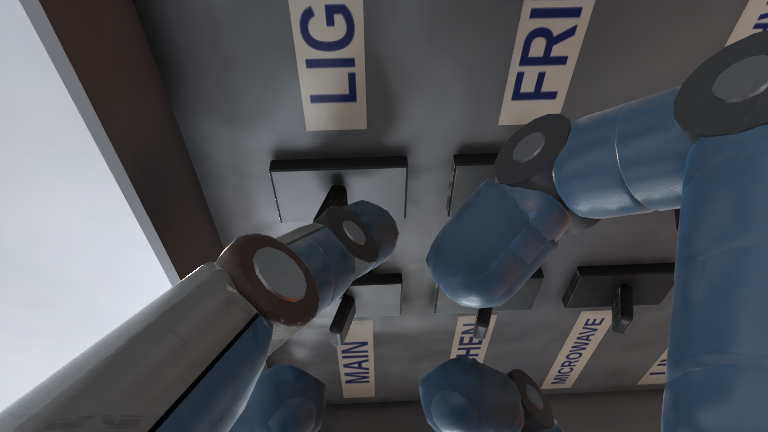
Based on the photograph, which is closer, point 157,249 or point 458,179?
point 157,249

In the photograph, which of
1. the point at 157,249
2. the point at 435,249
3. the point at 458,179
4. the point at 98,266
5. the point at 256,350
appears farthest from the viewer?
the point at 98,266

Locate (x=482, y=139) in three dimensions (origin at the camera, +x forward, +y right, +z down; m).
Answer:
(0.177, 0.034, -0.026)

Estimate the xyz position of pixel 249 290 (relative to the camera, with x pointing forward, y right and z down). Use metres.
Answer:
(0.092, -0.024, 0.013)

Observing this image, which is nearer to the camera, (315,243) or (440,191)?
(315,243)

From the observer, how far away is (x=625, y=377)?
0.329 metres

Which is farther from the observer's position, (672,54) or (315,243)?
(672,54)

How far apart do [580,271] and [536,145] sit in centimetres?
14.2

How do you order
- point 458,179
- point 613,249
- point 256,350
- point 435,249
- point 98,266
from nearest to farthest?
point 256,350 → point 435,249 → point 458,179 → point 613,249 → point 98,266

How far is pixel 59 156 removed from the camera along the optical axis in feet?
0.695

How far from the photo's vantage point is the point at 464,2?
0.461 feet

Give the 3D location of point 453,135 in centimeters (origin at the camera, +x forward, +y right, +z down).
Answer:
(17.5, 2.4, -2.7)

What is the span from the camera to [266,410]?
0.133 m

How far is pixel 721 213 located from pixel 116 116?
0.412 ft

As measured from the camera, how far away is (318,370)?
30.1 centimetres

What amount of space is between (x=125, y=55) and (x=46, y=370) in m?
0.308

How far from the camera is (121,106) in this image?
0.128 m

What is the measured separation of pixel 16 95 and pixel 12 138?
23mm

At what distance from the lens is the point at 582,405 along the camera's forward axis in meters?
0.338

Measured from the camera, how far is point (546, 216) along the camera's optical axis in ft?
0.350

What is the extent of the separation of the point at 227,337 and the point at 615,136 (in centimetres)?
7.5

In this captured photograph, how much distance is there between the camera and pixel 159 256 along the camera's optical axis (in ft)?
0.505

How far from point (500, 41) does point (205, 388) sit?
12.3 cm
